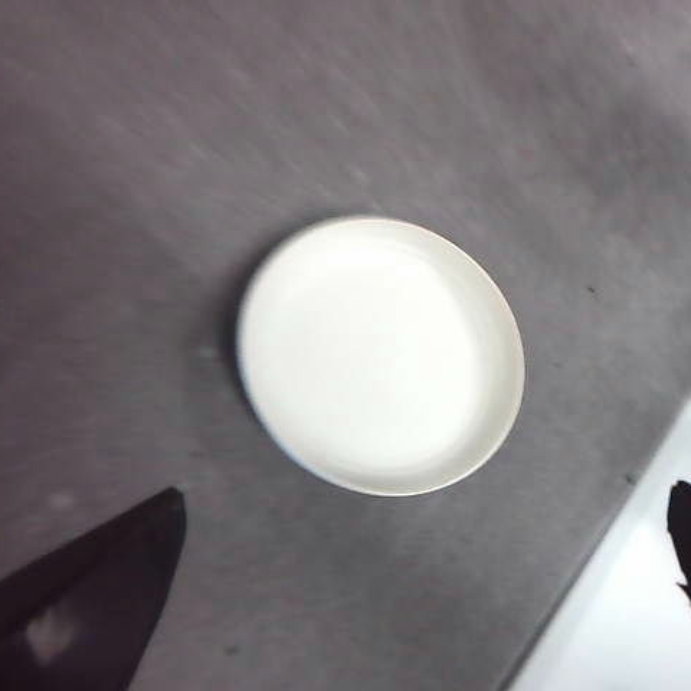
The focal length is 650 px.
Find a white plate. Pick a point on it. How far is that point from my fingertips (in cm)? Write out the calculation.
Where the fingertips would meet: at (435, 503), depth ≈ 12.3 cm
White plate: at (379, 339), depth ≈ 48.2 cm
Forward = object depth - fingertip depth = 48.2 - 12.3 = 35.9 cm
Right of the fingertips ≈ -3.8 cm
Down from the fingertips ≈ -3.5 cm
Distance = √(forward² + right² + down²) = √(35.9² + (-3.8)² + (-3.5)²) = 36.3 cm
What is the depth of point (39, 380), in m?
0.407
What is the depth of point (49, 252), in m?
0.429
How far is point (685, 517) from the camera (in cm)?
11.2
